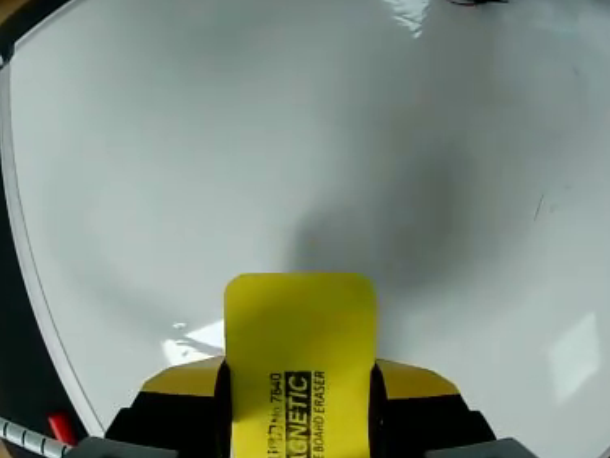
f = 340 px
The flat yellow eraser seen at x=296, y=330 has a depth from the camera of 3.9in.
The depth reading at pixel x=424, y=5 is 7.6in.
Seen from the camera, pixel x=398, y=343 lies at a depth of 7.2in.
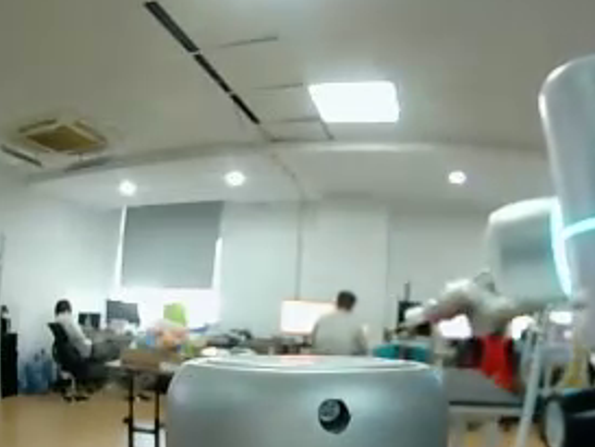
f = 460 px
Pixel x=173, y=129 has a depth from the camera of 157.0in.
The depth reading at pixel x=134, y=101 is 134.1in.
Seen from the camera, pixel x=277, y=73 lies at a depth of 121.4in.
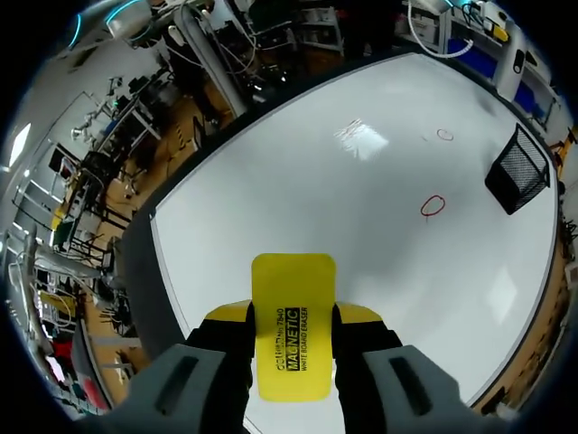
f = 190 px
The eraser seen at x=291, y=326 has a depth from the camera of 3.5in.
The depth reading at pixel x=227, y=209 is 10.1in.
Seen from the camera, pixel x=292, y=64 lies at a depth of 58.3in.
